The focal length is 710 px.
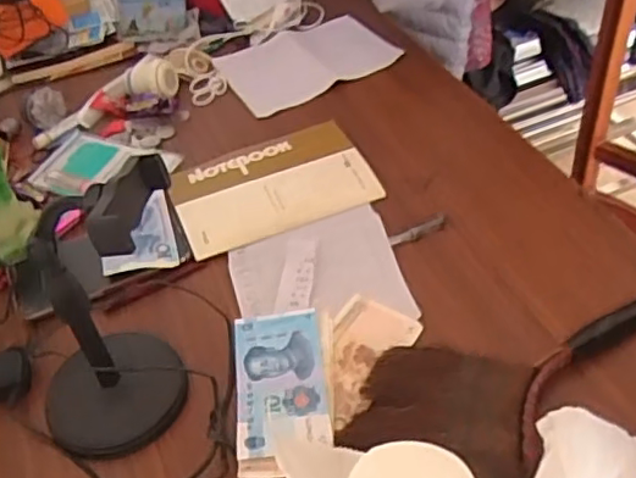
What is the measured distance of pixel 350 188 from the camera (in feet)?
2.373

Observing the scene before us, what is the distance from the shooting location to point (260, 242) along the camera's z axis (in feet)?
2.225

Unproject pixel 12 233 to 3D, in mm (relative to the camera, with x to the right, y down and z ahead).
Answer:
(-303, -5, 701)

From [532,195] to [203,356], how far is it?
35.3cm

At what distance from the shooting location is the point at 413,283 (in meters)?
0.632

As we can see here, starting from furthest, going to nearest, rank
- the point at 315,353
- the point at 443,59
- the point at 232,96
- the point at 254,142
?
the point at 443,59 → the point at 232,96 → the point at 254,142 → the point at 315,353

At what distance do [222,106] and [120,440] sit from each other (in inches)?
18.30

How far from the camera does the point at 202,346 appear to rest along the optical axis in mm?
648

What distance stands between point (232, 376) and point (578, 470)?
0.269 meters

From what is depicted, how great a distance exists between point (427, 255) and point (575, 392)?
178 millimetres

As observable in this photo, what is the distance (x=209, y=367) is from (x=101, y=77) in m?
0.502

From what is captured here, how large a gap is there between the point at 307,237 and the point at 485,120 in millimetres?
260

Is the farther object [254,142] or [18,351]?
[254,142]

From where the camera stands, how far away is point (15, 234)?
70.2cm

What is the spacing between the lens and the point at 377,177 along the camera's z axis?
2.413 feet

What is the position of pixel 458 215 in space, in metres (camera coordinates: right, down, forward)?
(0.136, -0.023, 0.692)

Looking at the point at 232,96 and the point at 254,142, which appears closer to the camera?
the point at 254,142

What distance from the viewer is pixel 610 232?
2.152ft

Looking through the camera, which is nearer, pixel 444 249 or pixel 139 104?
pixel 444 249

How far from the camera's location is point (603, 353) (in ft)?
1.820

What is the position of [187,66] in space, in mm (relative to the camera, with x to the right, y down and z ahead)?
(-167, -220, 906)

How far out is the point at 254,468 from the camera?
0.503 metres

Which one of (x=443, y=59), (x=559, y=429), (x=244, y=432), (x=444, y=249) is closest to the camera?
(x=559, y=429)
